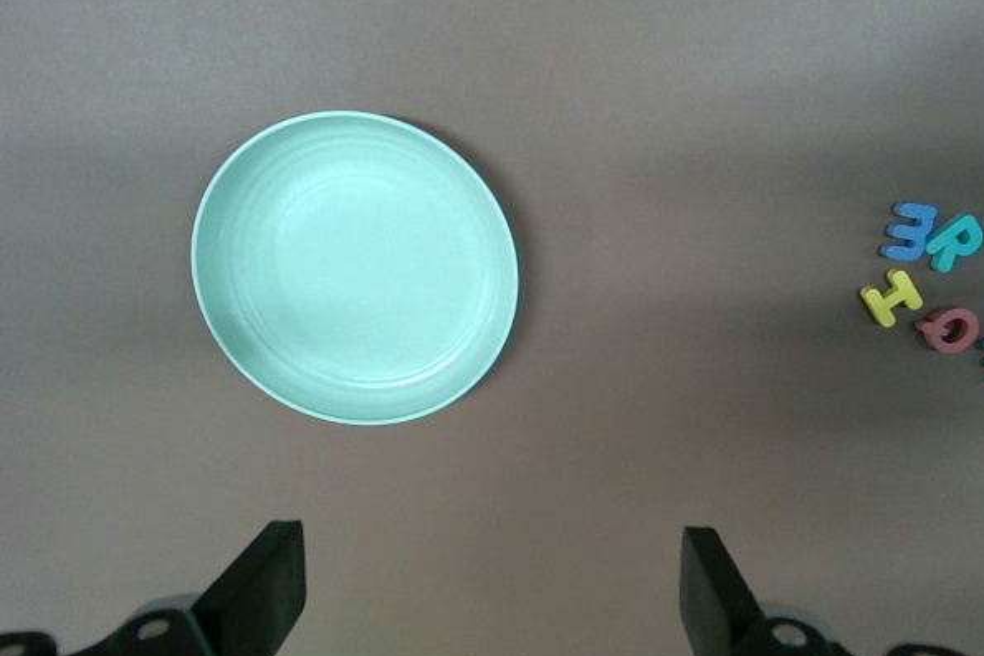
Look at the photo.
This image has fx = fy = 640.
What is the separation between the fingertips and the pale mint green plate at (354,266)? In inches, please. Distance is 11.2 in.
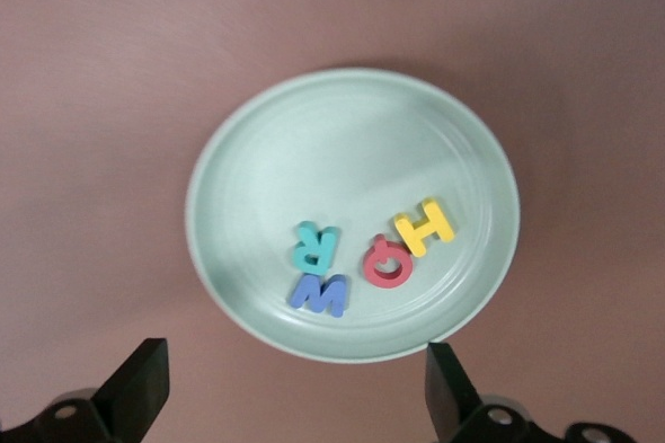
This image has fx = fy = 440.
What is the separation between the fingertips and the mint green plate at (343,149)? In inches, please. Distance is 5.5 in.
